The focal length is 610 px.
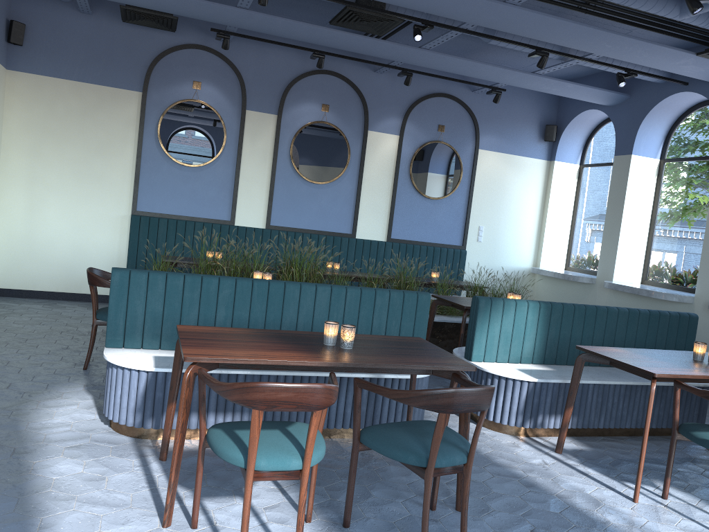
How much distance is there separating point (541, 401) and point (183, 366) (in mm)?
2521

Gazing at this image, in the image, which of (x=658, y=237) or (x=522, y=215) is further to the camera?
(x=522, y=215)

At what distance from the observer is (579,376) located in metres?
4.13

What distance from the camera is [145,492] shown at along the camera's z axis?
2.97 metres

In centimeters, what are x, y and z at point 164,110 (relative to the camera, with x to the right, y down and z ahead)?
(-241, -197, 778)

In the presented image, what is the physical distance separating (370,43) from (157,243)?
3.61 meters

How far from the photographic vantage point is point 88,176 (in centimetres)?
758

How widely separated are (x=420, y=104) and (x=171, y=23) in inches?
140

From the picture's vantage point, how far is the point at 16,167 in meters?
7.32

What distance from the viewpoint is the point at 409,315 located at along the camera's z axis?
447 cm

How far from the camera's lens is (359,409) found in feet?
9.20

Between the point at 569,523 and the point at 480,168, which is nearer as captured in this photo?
the point at 569,523

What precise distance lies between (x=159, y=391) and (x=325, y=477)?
1.08m

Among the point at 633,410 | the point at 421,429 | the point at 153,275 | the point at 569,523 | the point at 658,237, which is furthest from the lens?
the point at 658,237

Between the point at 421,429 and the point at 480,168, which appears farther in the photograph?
the point at 480,168

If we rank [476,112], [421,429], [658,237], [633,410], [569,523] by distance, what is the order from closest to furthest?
1. [421,429]
2. [569,523]
3. [633,410]
4. [658,237]
5. [476,112]

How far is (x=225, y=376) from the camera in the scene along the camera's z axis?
12.0ft

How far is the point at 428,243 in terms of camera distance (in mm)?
9122

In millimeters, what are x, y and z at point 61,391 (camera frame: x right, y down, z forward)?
(-2042, 873, 4287)

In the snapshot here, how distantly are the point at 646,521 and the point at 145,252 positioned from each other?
6374 millimetres

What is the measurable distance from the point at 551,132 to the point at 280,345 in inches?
299

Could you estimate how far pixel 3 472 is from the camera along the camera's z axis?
3.01 metres

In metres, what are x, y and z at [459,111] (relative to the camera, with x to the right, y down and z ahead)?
(1.55, -2.28, 9.08)
